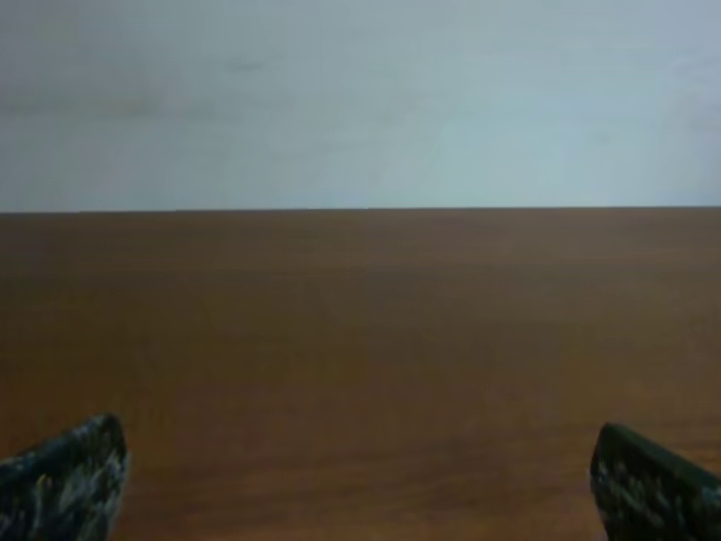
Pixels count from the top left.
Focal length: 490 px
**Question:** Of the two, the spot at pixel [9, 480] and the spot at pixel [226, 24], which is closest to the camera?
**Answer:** spot at pixel [9, 480]

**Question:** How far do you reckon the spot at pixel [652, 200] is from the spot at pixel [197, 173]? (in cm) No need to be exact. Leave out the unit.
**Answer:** 61

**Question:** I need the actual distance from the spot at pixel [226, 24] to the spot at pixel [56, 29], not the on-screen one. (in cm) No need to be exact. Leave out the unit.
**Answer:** 17

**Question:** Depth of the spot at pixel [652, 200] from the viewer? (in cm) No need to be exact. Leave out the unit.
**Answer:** 67

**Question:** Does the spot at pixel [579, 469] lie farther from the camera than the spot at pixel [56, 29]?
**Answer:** no

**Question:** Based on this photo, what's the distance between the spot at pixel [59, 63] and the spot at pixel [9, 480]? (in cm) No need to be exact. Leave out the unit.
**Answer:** 58

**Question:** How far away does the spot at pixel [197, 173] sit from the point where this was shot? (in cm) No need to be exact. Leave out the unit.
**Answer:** 59

